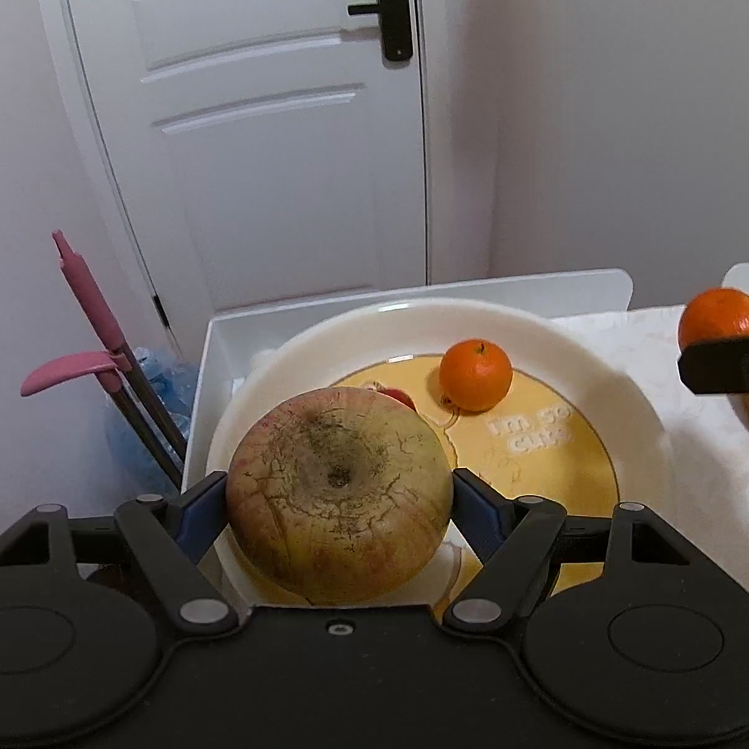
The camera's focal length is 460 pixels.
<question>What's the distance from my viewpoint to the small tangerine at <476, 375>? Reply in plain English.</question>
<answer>The small tangerine at <476, 375> has a depth from the camera of 8.3 in.</answer>
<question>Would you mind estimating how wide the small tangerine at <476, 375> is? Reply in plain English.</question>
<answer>The estimated width of the small tangerine at <476, 375> is 1.5 in.</answer>
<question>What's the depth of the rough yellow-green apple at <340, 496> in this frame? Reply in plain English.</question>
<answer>The rough yellow-green apple at <340, 496> sits 4.8 in from the camera.</answer>
